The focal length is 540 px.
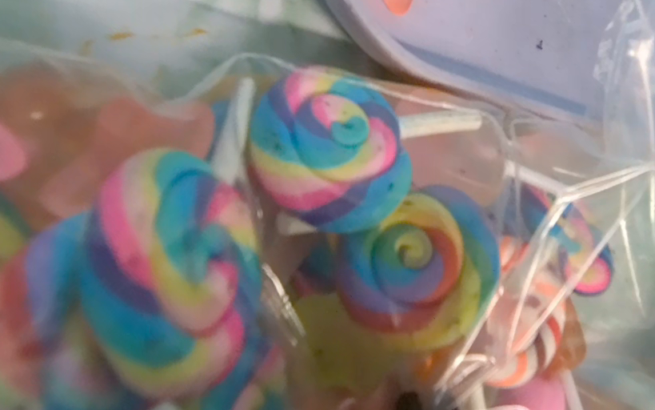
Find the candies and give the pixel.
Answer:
[169, 264]

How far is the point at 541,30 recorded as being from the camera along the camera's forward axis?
0.455 feet

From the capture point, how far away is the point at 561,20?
0.143 meters

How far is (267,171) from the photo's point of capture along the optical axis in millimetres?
84

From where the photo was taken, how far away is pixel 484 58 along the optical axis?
0.127 metres

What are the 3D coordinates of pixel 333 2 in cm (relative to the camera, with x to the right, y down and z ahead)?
(0.2, -3.8, 10.4)

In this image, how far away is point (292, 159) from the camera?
0.277 ft

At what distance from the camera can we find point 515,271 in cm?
10.5

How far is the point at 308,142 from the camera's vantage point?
85mm

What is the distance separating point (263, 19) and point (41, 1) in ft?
0.114

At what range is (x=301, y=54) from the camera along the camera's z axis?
0.344 feet

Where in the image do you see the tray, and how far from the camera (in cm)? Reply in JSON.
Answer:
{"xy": [534, 0], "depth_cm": 13.7}

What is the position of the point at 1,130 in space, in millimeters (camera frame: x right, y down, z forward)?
(-42, -10, 78)
